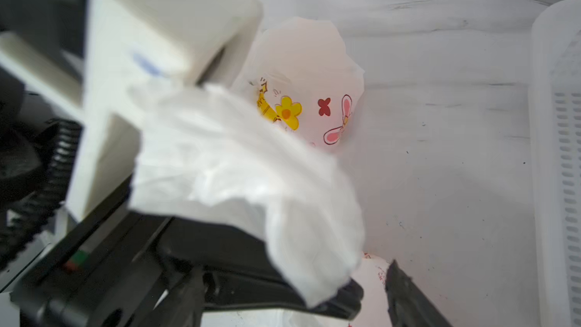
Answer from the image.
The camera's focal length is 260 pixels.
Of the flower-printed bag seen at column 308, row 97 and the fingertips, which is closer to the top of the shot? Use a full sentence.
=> The flower-printed bag seen at column 308, row 97 is nearer the top of the shot than the fingertips.
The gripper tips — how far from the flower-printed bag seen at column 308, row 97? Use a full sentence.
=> The gap between the jaw tips and the flower-printed bag seen at column 308, row 97 is about 9.3 inches.
